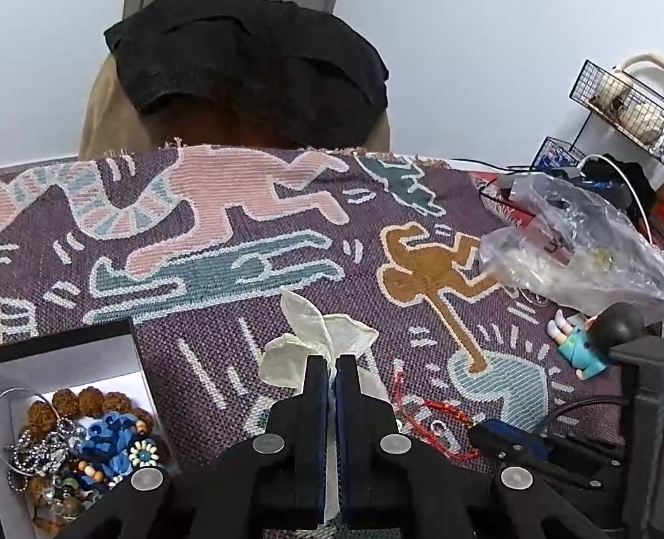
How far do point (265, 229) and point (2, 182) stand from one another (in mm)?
284

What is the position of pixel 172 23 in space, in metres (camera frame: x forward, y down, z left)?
(0.468, -0.369, 0.239)

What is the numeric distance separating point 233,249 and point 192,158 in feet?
0.391

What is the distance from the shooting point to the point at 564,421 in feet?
0.962

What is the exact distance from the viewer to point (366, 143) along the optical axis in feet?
2.092

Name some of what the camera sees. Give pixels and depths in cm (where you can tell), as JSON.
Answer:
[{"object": "crumpled white tissue", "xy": [317, 340]}, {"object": "black garment", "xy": [247, 65], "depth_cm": 54.0}]

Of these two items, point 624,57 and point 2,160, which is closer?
point 624,57

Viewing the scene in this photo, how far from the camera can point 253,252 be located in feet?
1.126

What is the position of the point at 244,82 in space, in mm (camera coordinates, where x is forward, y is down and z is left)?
(549, -290, 136)

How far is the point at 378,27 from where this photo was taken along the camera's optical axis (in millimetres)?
1273

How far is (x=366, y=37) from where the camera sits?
52.59 inches

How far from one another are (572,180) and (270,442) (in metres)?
0.556

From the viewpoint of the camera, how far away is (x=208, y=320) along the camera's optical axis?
27.9 cm

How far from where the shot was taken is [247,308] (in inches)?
11.71

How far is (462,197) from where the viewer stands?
532 millimetres

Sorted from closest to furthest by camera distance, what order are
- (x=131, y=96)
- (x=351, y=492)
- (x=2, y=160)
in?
(x=351, y=492)
(x=131, y=96)
(x=2, y=160)

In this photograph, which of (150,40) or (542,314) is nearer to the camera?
(542,314)

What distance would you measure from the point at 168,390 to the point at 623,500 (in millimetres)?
273
